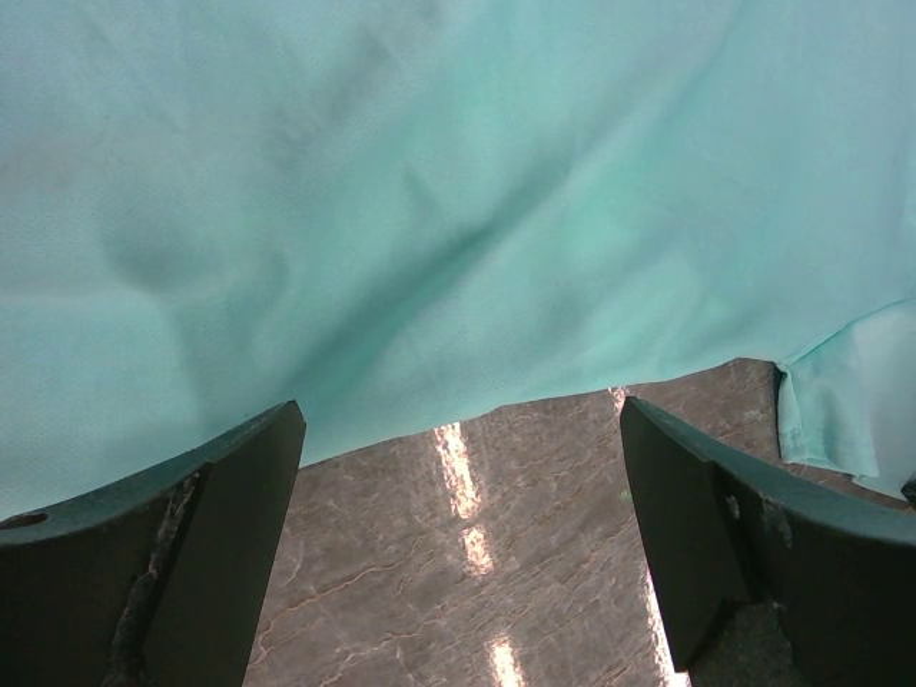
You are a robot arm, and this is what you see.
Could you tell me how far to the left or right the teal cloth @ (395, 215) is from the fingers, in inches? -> 1.0 in left, roughly.
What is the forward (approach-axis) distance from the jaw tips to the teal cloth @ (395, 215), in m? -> 0.092 m.
